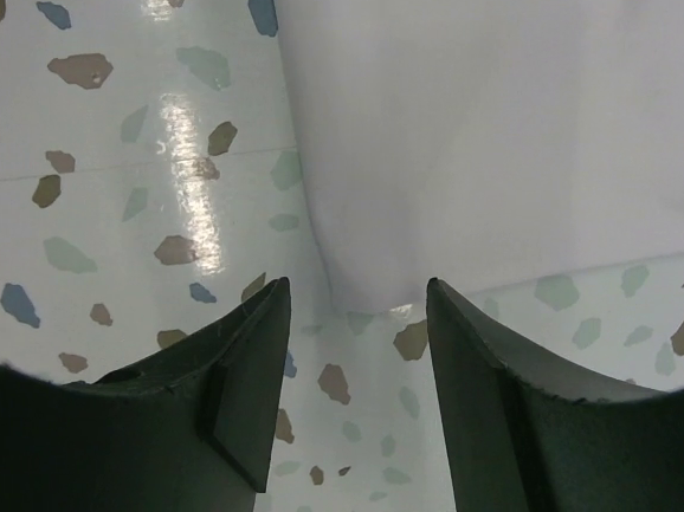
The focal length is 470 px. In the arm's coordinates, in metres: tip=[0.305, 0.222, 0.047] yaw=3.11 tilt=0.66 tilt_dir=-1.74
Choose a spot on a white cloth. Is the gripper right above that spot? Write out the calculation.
White cloth: pixel (510, 107)
Going straight down, the gripper lands at: (347, 259)
Gap right in the picture: about 0.063 m
Gap up in the picture: about 0.059 m
Picture right, in the arm's axes = (cos(yaw), sin(yaw)) = (cos(3.11), sin(3.11)) = (-1.000, 0.032)
Picture up, in the arm's axes = (-sin(yaw), cos(yaw)) = (-0.032, -1.000)
Move = gap right * picture right + gap up * picture up = 0.063 * (-1.000, 0.032) + 0.059 * (-0.032, -1.000) = (-0.065, -0.057) m
Goal = tip + move = (0.305, 0.222) + (-0.065, -0.057) = (0.240, 0.165) m
Length of the move = sqrt((-0.065)^2 + (-0.057)^2) = 0.086 m
Lined up (within 0.02 m)? 0.086 >= 0.02, so no
